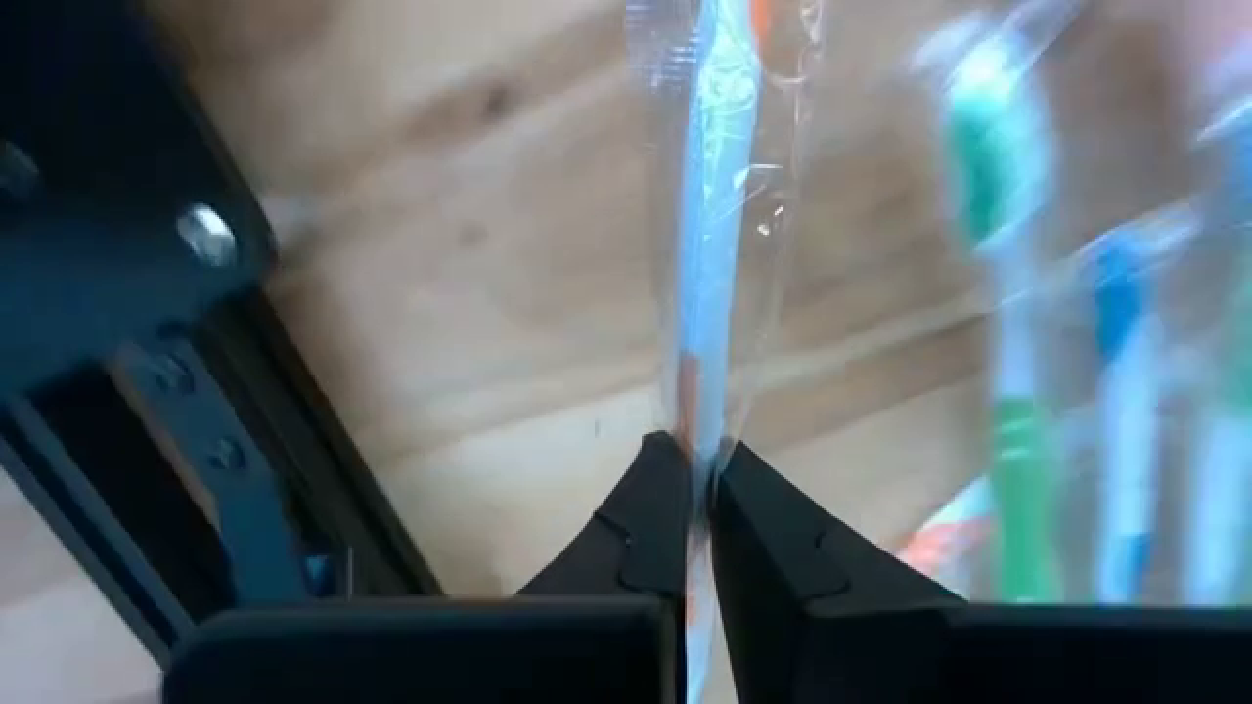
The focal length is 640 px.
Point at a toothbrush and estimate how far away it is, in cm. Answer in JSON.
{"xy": [1127, 325], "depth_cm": 13.2}
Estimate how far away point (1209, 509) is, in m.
0.143
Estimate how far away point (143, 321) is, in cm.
13.6
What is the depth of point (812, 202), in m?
0.131
